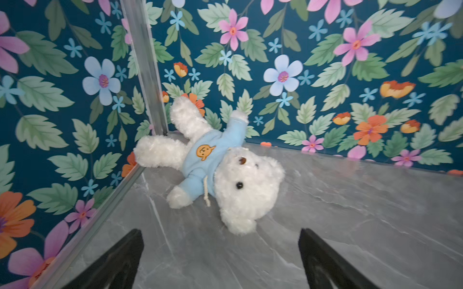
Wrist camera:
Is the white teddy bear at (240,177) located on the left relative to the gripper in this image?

no

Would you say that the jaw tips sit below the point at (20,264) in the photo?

no

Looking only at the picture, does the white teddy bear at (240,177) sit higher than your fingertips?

yes

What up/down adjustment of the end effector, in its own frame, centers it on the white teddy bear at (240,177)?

down: 7.6cm

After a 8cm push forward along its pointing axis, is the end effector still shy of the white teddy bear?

yes

